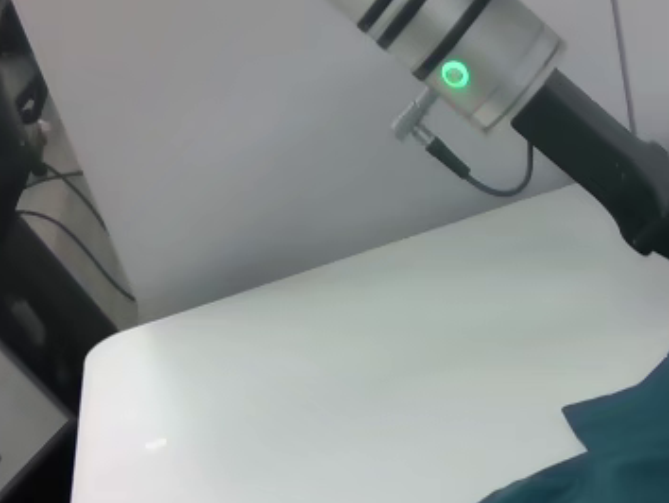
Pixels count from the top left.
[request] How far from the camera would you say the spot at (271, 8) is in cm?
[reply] approximately 79 cm
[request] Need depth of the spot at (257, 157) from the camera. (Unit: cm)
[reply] approximately 84 cm
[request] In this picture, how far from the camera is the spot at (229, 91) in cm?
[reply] approximately 81 cm
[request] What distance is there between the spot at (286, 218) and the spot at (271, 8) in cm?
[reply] approximately 16 cm
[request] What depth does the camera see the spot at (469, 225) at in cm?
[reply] approximately 84 cm
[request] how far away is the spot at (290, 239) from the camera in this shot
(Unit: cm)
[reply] approximately 87 cm
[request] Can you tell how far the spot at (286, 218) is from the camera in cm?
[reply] approximately 86 cm
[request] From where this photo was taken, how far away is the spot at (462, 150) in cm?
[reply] approximately 85 cm
